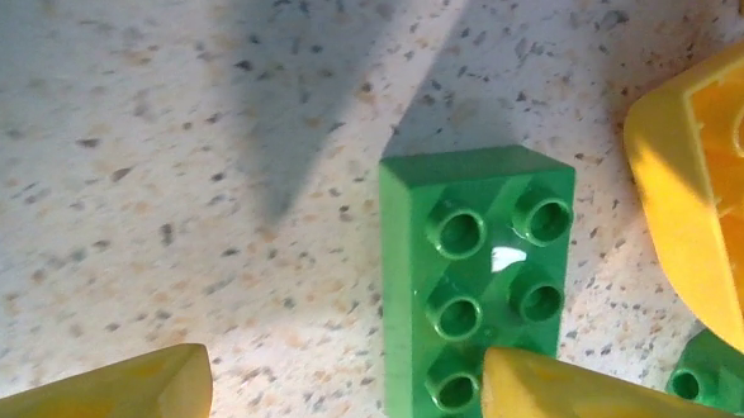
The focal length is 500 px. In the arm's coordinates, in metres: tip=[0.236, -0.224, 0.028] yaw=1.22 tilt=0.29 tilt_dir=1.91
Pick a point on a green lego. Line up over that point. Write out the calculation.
Green lego: pixel (472, 294)
Spot straight below the gripper: (328, 326)
Error right in the picture ~ 0.023 m
Error up in the picture ~ 0.016 m
Picture right, in the arm's axes = (cos(yaw), sin(yaw)) = (cos(1.22), sin(1.22)) = (0.344, 0.939)
Picture up, in the arm's axes = (-sin(yaw), cos(yaw)) = (-0.939, 0.344)
Move = error right * picture right + error up * picture up = 0.023 * (0.344, 0.939) + 0.016 * (-0.939, 0.344) = (-0.007, 0.027) m
New position = tip + move = (0.236, -0.224) + (-0.007, 0.027) = (0.229, -0.197) m
Length of the move = sqrt((-0.007)**2 + 0.027**2) = 0.028 m
Lined up before moving (within 0.02 m)? 0.028 >= 0.02, so no
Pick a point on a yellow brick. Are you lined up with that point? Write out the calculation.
Yellow brick: pixel (693, 218)
Spot straight below the gripper: (328, 326)
Error right in the picture ~ 0.068 m
Error up in the picture ~ 0.027 m
Picture right, in the arm's axes = (cos(yaw), sin(yaw)) = (cos(1.22), sin(1.22)) = (0.344, 0.939)
Picture up, in the arm's axes = (-sin(yaw), cos(yaw)) = (-0.939, 0.344)
Move = error right * picture right + error up * picture up = 0.068 * (0.344, 0.939) + 0.027 * (-0.939, 0.344) = (-0.002, 0.073) m
New position = tip + move = (0.236, -0.224) + (-0.002, 0.073) = (0.234, -0.151) m
Length of the move = sqrt((-0.002)**2 + 0.073**2) = 0.073 m
Lined up (within 0.02 m)? 0.073 >= 0.02, so no
